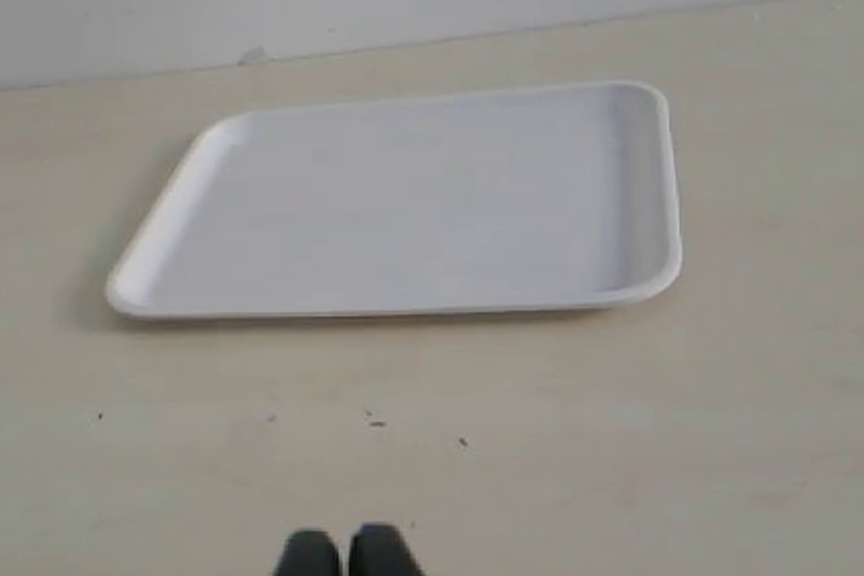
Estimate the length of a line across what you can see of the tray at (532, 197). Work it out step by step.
Actual size: about 26.3 cm
Edge pixels: (140, 227), (676, 189)
Size in the image = sqrt((676 - 140)^2 + (227 - 189)^2) = 537 px
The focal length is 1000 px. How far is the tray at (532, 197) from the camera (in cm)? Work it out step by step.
Distance from the camera = focal length * actual size / size in the image = 1000 * 26.3 / 537 = 49.0 cm
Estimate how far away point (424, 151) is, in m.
0.539
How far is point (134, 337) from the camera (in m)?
0.459
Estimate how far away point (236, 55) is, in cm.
68.7
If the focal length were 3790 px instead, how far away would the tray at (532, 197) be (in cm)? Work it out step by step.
Distance from the camera = focal length * actual size / size in the image = 3790 * 26.3 / 537 = 185.6 cm
